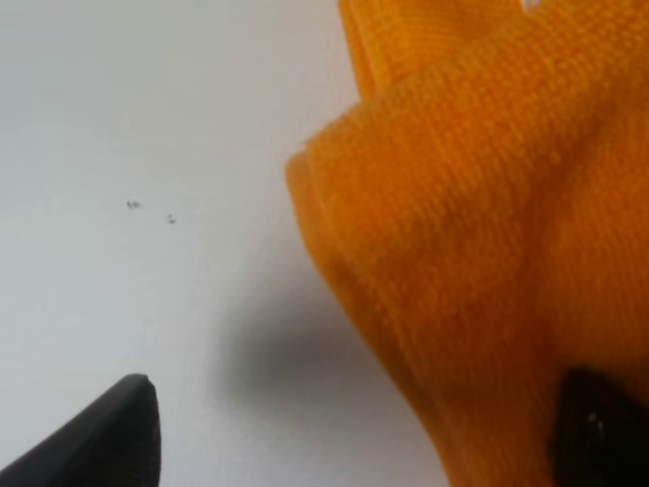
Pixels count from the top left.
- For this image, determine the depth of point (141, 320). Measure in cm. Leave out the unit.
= 14.4
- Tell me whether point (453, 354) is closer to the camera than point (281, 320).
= yes
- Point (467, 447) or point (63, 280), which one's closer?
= point (467, 447)
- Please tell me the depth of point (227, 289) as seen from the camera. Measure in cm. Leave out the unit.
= 14.0
